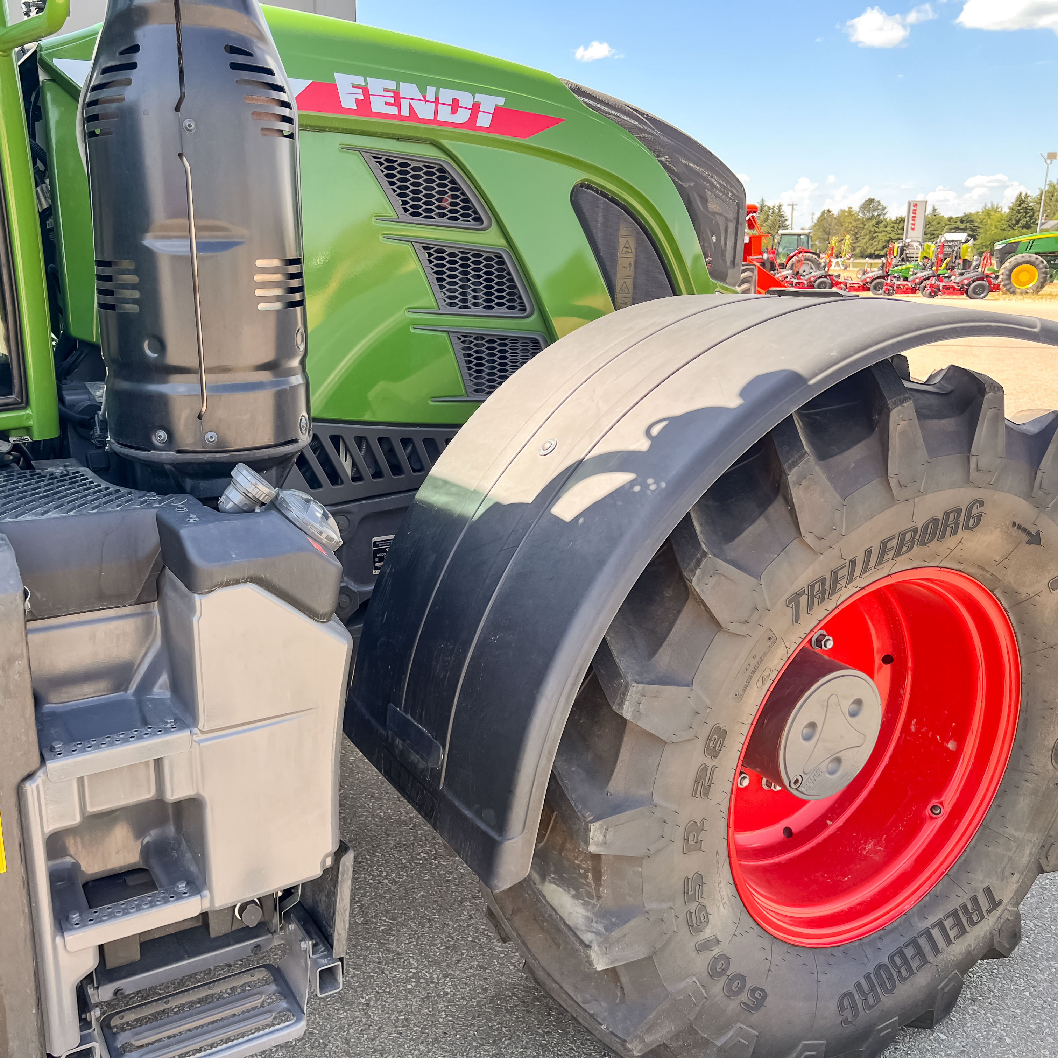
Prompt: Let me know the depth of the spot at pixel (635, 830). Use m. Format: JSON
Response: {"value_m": 2.000}

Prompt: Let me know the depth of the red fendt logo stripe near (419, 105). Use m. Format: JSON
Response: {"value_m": 2.595}

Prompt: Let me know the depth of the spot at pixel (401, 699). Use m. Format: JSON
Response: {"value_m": 2.188}

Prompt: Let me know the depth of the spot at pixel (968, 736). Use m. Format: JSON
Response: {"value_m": 2.534}

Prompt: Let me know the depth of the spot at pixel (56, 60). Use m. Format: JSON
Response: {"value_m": 2.472}

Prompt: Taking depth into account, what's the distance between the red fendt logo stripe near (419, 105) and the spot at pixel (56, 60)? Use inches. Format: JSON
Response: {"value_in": 28.2}

